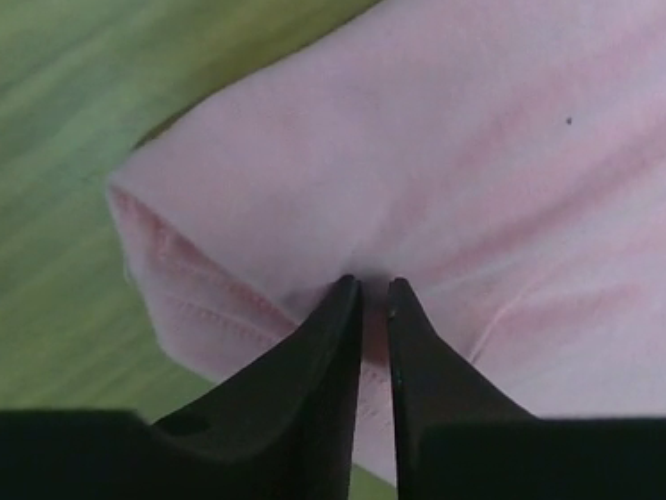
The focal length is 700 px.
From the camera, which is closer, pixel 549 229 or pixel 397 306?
pixel 397 306

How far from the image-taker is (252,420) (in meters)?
0.078

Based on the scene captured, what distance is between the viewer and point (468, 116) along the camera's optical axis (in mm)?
142

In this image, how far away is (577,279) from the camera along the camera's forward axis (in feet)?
0.511

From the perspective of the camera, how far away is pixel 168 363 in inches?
6.29

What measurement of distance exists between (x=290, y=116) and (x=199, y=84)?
1.9cm

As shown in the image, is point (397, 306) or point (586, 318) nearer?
point (397, 306)

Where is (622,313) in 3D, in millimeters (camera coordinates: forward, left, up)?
(159, -68, -15)

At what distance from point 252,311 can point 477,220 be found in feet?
0.173

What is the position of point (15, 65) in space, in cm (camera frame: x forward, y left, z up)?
(13.5, 6.0, 3.5)

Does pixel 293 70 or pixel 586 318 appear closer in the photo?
pixel 293 70

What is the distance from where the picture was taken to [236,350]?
15.8 cm

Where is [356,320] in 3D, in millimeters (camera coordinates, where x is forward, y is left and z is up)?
(118, -4, -12)

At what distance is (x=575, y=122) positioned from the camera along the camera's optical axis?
14.3 cm

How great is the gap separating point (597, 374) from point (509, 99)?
71 millimetres

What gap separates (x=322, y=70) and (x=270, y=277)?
45mm

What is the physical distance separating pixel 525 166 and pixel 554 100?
15 mm

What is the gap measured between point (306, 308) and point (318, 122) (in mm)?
41

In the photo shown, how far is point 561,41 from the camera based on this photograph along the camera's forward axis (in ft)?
0.449

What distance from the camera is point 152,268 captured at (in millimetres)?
151

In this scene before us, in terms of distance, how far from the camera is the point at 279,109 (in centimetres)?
14.0
